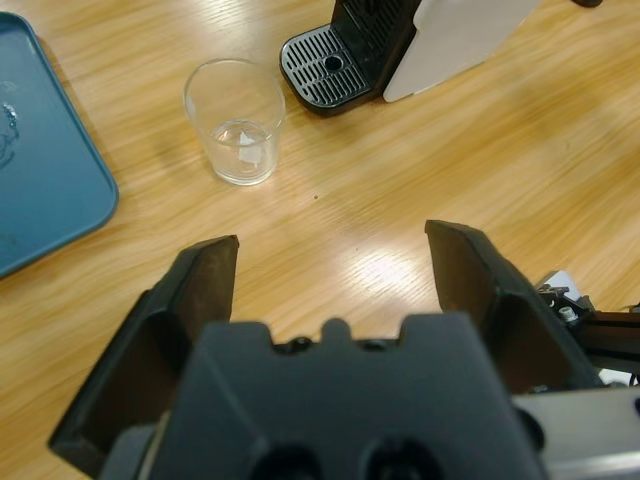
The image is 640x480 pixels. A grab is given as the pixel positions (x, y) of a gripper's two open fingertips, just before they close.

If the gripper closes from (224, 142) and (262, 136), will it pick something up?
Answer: No

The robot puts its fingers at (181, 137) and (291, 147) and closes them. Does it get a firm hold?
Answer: Yes

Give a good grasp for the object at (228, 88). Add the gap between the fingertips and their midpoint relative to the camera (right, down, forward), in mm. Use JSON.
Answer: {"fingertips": [[179, 115], [290, 112]], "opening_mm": 90, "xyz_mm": [-75, -122, 248]}

